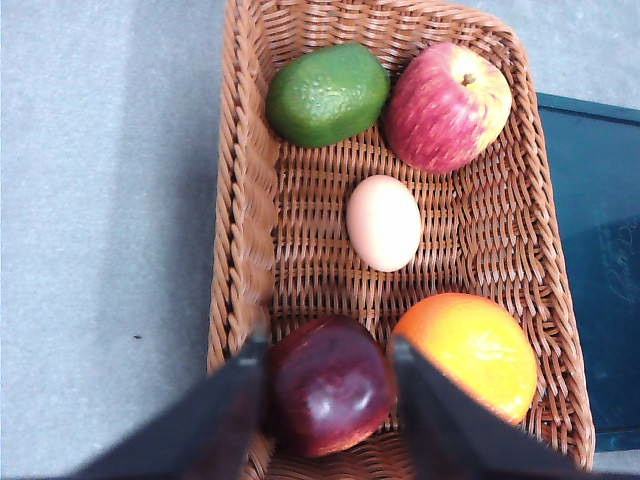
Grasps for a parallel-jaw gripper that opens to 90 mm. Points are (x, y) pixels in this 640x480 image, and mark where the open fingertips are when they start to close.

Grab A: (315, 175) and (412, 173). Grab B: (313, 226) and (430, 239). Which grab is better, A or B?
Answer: B

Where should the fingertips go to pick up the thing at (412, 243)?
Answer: [[310, 233], [432, 228]]

